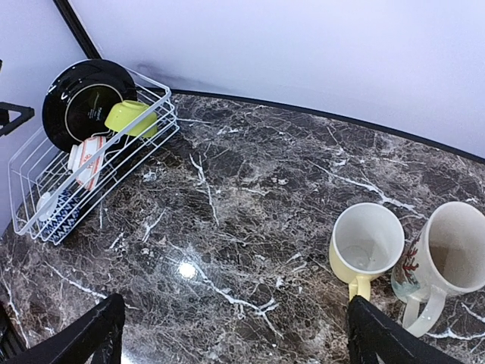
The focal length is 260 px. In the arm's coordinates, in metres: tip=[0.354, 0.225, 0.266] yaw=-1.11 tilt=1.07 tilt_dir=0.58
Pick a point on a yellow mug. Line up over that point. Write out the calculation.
Yellow mug: at (366, 242)
Spot straight below the gripper: (279, 333)
Offset right in the picture ~ 0.127 m
Offset up in the picture ~ 0.103 m
Picture right, in the arm's axes = (cos(yaw), sin(yaw)) = (cos(-1.11), sin(-1.11)) = (0.445, -0.896)
Picture up, in the arm's axes = (-sin(yaw), cos(yaw)) = (0.896, 0.445)
Move = offset right * picture right + offset up * picture up = 0.127 * (0.445, -0.896) + 0.103 * (0.896, 0.445) = (0.149, -0.068) m
Target = tip + move = (0.354, 0.225) + (0.149, -0.068) = (0.503, 0.157) m
Distance to move = sqrt(0.149**2 + (-0.068)**2) = 0.164 m
Already lined up (within 0.02 m)? 0.164 >= 0.02, so no
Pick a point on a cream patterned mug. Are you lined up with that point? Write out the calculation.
Cream patterned mug: at (454, 254)
Spot straight below the gripper: (279, 333)
Offset right in the picture ~ 0.233 m
Offset up in the picture ~ 0.051 m
Picture right, in the arm's axes = (cos(yaw), sin(yaw)) = (cos(-1.11), sin(-1.11)) = (0.445, -0.896)
Picture up, in the arm's axes = (-sin(yaw), cos(yaw)) = (0.896, 0.445)
Move = offset right * picture right + offset up * picture up = 0.233 * (0.445, -0.896) + 0.051 * (0.896, 0.445) = (0.149, -0.186) m
Target = tip + move = (0.354, 0.225) + (0.149, -0.186) = (0.503, 0.039) m
Distance to move = sqrt(0.149**2 + (-0.186)**2) = 0.238 m
Lined up (within 0.02 m)? 0.238 >= 0.02, so no
